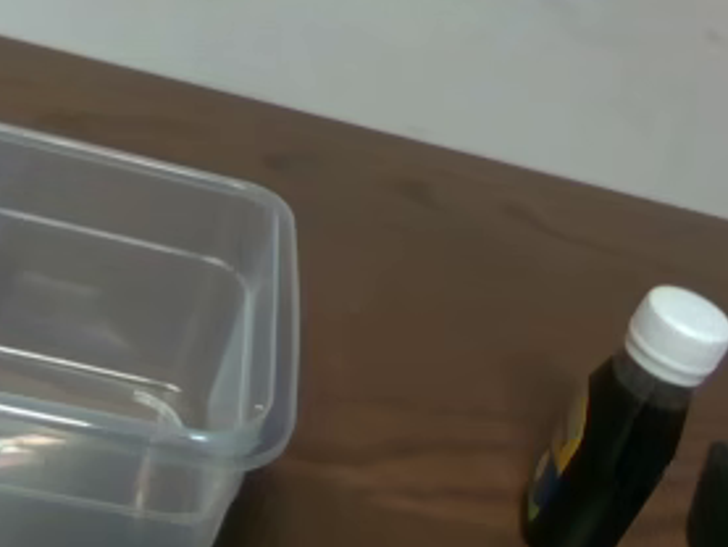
Input: Please report the distance between the lens and pixel [145, 132]. Tell me briefly.
Output: Maybe 51.8 centimetres.
Input: Give an estimate of the distance between pixel [145, 132] and pixel [235, 472]. Tell me briefly.
Output: Close to 36.0 centimetres.
Input: Could you figure out which of pixel [159, 482] and pixel [174, 17] is farther away? Answer in a sentence.
Output: Pixel [174, 17] is the more distant one.
Input: Which one is more in the foreground, pixel [235, 472] or pixel [103, 266]? Answer in a sentence.
Output: Pixel [235, 472] is the nearer one.
